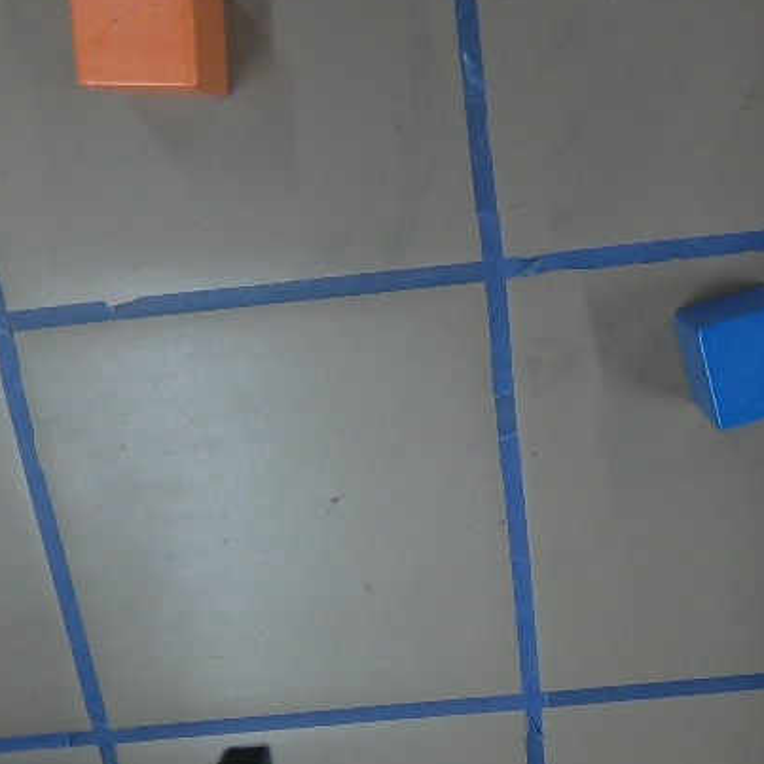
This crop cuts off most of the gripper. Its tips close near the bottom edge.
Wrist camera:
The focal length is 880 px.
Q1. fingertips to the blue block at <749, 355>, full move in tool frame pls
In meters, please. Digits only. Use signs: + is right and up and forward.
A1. +0.109, +0.071, +0.232

